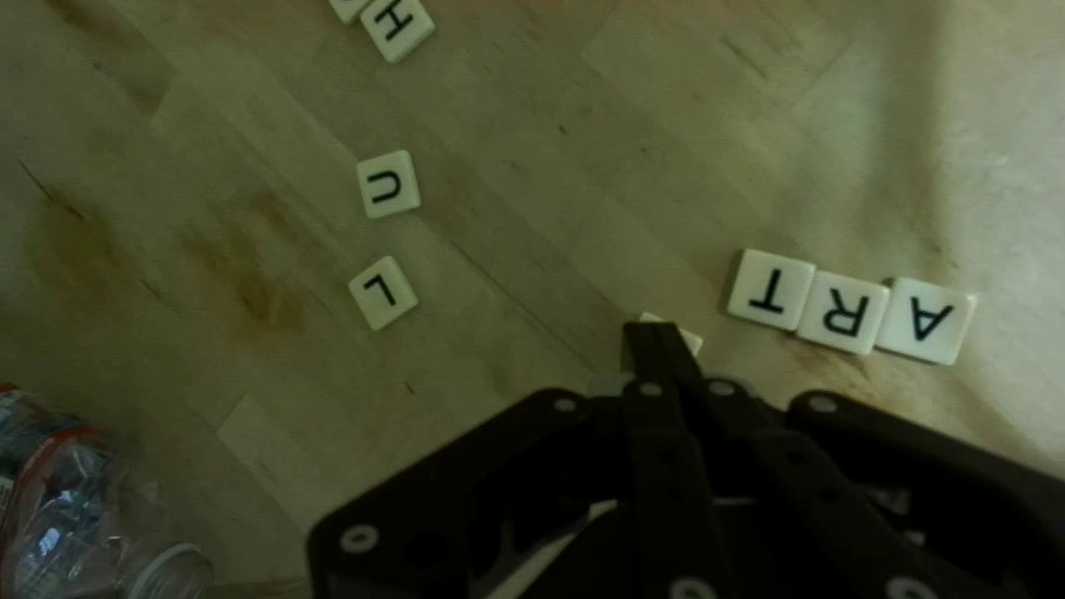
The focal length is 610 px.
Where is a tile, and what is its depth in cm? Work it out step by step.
Location: (929, 309)
Edge pixels: (917, 357), (936, 285)
Apparent span = sqrt((936 - 917)^2 + (357 - 285)^2) = 74 px
Real span ≈ 1.9 cm
Depth = focal length * real span / apparent span = 610 * 1.9 / 74 = 15.7 cm
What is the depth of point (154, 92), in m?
0.227
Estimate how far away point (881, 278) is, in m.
0.161
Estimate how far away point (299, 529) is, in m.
0.224
